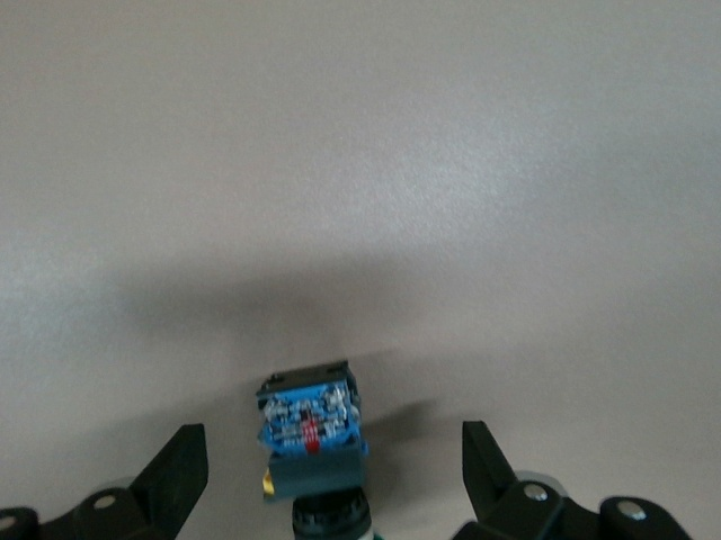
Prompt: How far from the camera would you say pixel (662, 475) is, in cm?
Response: Approximately 18.3 centimeters.

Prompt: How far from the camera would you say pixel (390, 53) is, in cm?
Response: Approximately 16.8 centimeters.

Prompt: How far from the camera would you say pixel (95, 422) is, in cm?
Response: Approximately 17.6 centimeters.

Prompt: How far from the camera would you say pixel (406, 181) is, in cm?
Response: Approximately 17.2 centimeters.

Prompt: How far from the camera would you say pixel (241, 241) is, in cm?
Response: Approximately 17.2 centimeters.

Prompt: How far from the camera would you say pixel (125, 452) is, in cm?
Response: Approximately 17.7 centimeters.

